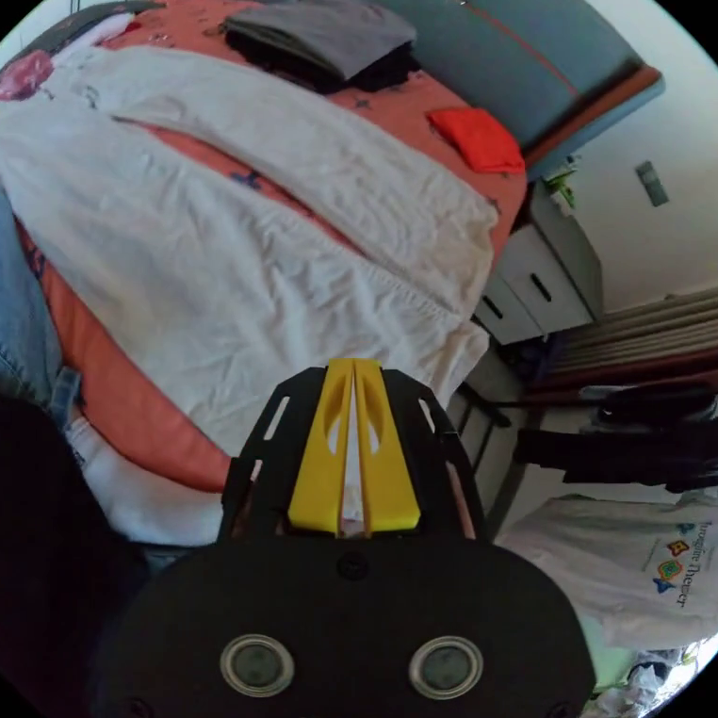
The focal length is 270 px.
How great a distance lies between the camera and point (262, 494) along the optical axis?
6.1cm

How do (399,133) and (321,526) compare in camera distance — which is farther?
(399,133)

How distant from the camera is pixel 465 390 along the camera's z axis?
1075 millimetres

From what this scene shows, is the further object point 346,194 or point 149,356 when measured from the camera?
point 346,194

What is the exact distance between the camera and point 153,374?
219mm

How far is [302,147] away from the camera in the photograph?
0.30 meters

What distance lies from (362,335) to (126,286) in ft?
0.85

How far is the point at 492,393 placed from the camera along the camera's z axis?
118.5 centimetres

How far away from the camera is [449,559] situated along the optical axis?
0.04 meters

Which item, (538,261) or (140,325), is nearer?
(140,325)

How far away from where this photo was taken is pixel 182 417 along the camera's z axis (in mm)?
228

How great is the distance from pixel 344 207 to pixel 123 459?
0.39 meters

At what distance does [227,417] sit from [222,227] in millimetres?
198

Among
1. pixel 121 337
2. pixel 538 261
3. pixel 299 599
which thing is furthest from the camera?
pixel 538 261

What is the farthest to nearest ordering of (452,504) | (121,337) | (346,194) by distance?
(346,194)
(121,337)
(452,504)

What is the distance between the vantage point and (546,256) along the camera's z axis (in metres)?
0.68

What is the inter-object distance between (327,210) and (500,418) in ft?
3.88

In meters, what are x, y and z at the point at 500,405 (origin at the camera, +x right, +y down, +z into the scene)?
(0.599, 0.194, 1.028)

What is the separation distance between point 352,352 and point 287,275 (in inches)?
4.26

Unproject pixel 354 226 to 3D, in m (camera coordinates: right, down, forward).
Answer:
(-0.004, -0.165, 0.310)

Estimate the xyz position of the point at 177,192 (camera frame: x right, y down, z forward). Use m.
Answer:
(-0.202, -0.189, 0.224)

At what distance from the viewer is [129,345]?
21.0 cm

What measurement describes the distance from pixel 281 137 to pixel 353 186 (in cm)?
13.2
